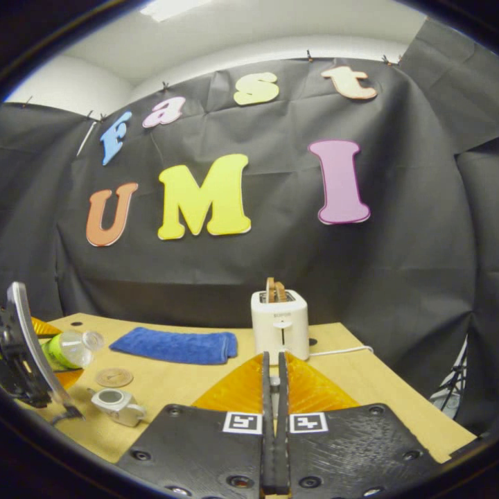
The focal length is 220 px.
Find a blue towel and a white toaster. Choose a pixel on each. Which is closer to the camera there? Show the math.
Blue towel: pixel (208, 348), depth ≈ 48.9 cm
White toaster: pixel (278, 316), depth ≈ 42.0 cm
Depths: 42.0 < 48.9
Closer to the camera: white toaster
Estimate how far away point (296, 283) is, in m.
0.65
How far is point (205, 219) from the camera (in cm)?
68.1
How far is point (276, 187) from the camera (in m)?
0.65
